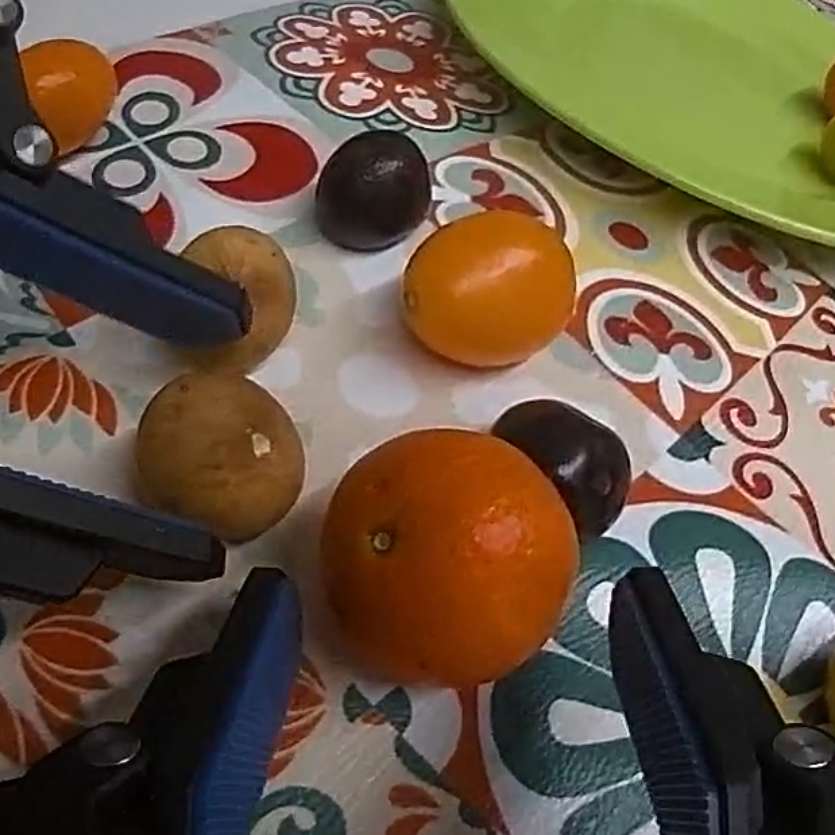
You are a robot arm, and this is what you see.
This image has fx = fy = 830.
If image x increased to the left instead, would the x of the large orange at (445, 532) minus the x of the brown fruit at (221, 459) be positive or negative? Negative
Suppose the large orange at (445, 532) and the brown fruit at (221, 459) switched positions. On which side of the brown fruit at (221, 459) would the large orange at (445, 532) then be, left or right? Left
